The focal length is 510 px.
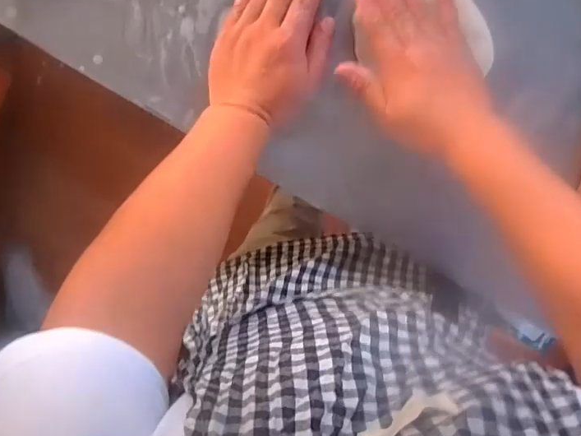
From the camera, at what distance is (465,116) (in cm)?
38.3

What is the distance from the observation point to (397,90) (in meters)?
0.408

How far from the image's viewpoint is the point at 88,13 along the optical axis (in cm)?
45.1

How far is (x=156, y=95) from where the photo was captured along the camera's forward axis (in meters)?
0.482

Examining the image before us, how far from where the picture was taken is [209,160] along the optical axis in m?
0.381

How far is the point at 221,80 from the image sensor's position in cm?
44.2

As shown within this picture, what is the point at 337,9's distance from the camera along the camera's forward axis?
0.441 metres
